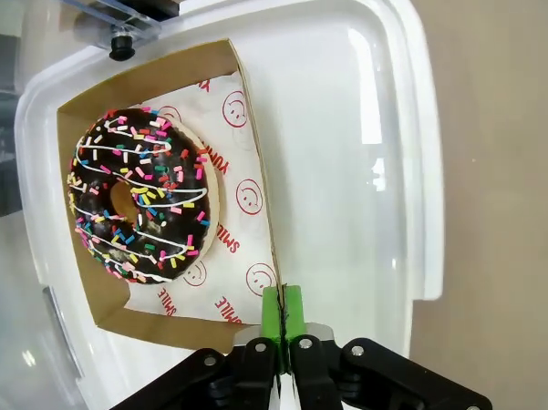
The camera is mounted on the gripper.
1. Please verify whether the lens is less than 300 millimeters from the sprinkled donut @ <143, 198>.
yes
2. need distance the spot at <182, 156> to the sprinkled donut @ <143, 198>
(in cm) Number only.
2.7
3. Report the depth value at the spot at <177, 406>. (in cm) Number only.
7.9
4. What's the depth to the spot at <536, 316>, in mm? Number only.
162
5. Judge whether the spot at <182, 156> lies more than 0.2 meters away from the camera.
no
